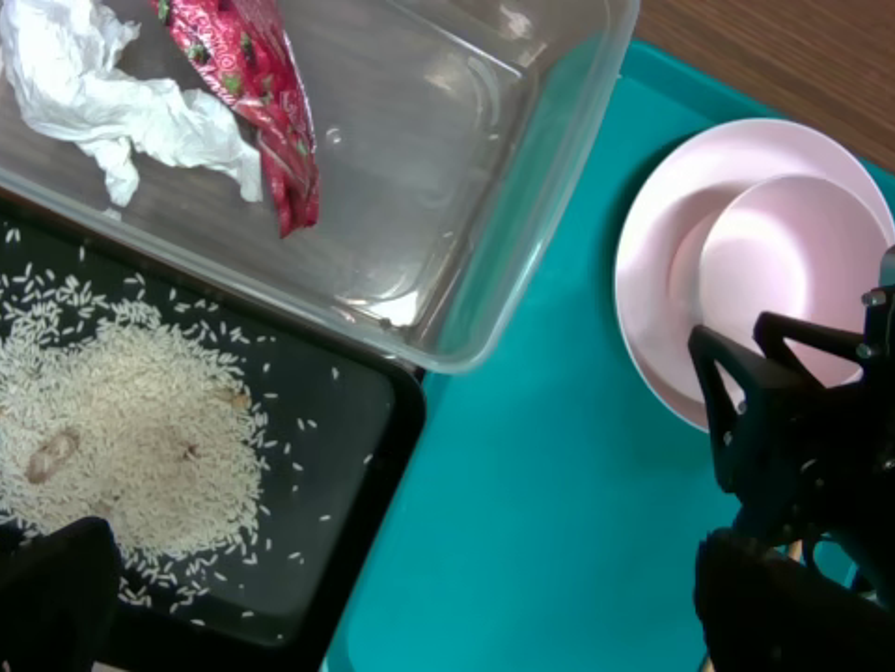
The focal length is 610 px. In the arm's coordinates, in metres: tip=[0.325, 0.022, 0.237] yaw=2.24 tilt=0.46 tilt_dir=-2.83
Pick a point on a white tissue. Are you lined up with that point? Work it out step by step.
White tissue: at (103, 111)
Spot straight below the gripper: (334, 385)
Error right in the picture ≈ -0.107 m
Error up in the picture ≈ 0.128 m
Picture right, in the arm's axes = (cos(yaw), sin(yaw)) = (cos(2.24), sin(2.24)) = (-0.620, 0.784)
Picture up, in the arm's axes = (-sin(yaw), cos(yaw)) = (-0.784, -0.620)
Move = error right × picture right + error up × picture up = -0.107 × (-0.620, 0.784) + 0.128 × (-0.784, -0.620) = (-0.034, -0.163) m
Target = tip + move = (0.325, 0.022) + (-0.034, -0.163) = (0.291, -0.141) m
Length of the move = √((-0.034)² + (-0.163)²) = 0.167 m
Lined up (within 0.02 m)? 0.167 ≥ 0.02, so no
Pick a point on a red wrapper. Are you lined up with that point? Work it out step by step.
Red wrapper: at (228, 30)
Spot straight below the gripper: (334, 385)
Error right in the picture ≈ -0.053 m
Error up in the picture ≈ 0.170 m
Picture right, in the arm's axes = (cos(yaw), sin(yaw)) = (cos(2.24), sin(2.24)) = (-0.620, 0.784)
Picture up, in the arm's axes = (-sin(yaw), cos(yaw)) = (-0.784, -0.620)
Move = error right × picture right + error up × picture up = -0.053 × (-0.620, 0.784) + 0.170 × (-0.784, -0.620) = (-0.100, -0.147) m
Target = tip + move = (0.325, 0.022) + (-0.100, -0.147) = (0.225, -0.125) m
Length of the move = √((-0.100)² + (-0.147)²) = 0.178 m
Lined up (within 0.02 m)? 0.178 ≥ 0.02, so no
